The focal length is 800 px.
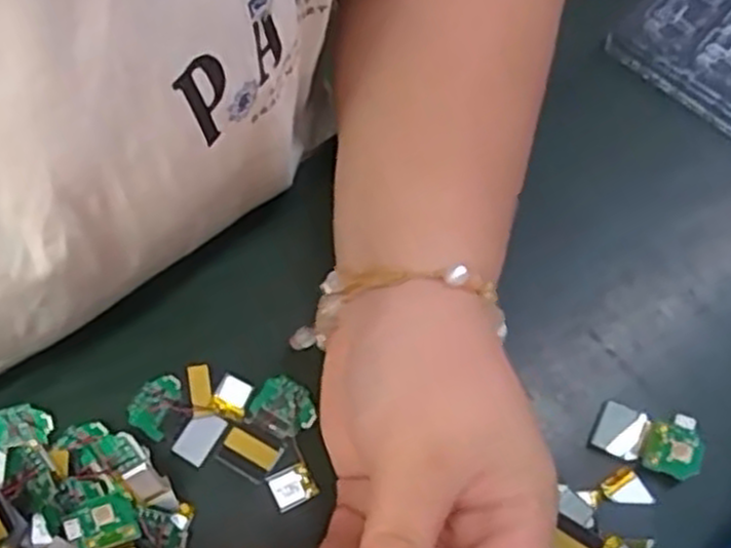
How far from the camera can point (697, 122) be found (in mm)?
392

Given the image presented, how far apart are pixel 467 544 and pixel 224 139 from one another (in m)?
0.151

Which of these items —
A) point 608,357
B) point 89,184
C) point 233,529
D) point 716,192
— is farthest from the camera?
point 716,192

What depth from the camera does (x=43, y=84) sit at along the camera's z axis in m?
0.210

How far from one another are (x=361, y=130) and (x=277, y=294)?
7.4 centimetres

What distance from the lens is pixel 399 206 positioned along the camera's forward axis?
0.968 feet

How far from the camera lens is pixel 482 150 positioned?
306 millimetres

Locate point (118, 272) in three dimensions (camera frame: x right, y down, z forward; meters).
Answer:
(-0.089, 0.000, 0.281)

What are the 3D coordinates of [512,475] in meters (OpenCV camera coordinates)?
(0.044, 0.061, 0.243)

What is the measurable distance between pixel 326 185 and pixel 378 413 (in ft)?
0.416

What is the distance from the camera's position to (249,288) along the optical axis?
1.089ft

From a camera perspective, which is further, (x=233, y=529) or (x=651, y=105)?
(x=651, y=105)

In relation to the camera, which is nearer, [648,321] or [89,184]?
[89,184]

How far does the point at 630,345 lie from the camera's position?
0.343 m

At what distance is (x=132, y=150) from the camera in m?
0.238

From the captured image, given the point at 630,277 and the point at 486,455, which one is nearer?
the point at 486,455

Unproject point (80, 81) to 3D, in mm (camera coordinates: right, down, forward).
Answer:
(-77, -52, 214)

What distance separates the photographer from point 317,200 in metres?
0.339

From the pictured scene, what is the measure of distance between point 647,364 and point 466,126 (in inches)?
4.95

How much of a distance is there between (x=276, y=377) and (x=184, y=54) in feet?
0.460

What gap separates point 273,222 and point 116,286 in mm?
78

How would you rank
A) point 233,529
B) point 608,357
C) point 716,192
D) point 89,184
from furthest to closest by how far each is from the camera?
point 716,192
point 608,357
point 233,529
point 89,184

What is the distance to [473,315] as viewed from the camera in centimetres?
26.9
